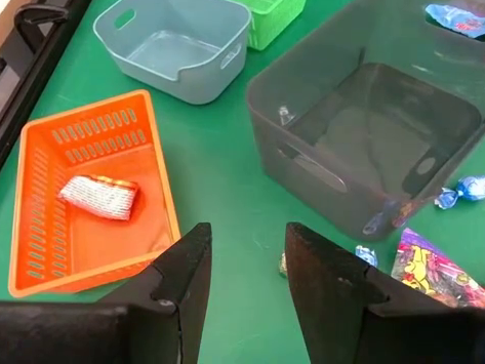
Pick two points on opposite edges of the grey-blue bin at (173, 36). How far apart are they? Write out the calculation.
Actual size ≈ 15.8 cm
Edge pixels: (96, 35), (245, 55)
Apparent size = sqrt((245 - 96)^2 + (55 - 35)^2) = 150 px
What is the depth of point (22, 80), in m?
0.39
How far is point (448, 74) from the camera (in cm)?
29.7
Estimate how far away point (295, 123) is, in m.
0.31
